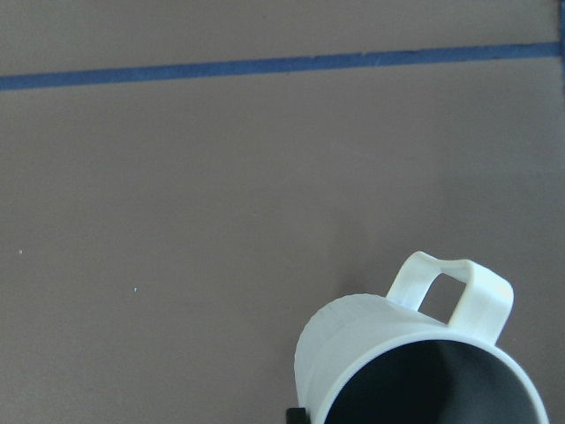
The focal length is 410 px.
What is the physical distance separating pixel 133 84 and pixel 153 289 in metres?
0.135

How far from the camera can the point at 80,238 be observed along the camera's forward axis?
0.875ft

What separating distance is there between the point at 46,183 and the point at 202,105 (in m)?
0.114

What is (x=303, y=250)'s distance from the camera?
0.264 meters

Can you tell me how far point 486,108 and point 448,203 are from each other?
6.7 centimetres

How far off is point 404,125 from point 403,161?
0.076ft

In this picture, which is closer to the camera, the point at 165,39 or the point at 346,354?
the point at 346,354

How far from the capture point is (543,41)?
10.53 inches

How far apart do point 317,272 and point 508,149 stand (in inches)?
5.76

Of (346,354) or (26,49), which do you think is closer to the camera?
(346,354)

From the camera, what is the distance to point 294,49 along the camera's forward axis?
269mm

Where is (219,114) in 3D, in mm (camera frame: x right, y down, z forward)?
(-42, -65, 268)

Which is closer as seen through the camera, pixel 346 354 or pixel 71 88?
pixel 346 354

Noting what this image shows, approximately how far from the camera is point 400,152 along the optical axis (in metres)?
0.266

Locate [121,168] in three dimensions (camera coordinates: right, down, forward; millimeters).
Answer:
(-105, -30, 268)

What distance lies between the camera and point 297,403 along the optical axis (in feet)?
0.853

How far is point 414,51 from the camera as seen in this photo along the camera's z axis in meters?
0.269

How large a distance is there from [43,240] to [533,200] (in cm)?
31.8

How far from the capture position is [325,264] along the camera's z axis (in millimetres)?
263

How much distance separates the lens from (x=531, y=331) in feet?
0.853

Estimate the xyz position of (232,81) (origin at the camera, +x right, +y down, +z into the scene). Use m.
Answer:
(-0.033, -0.087, 0.269)
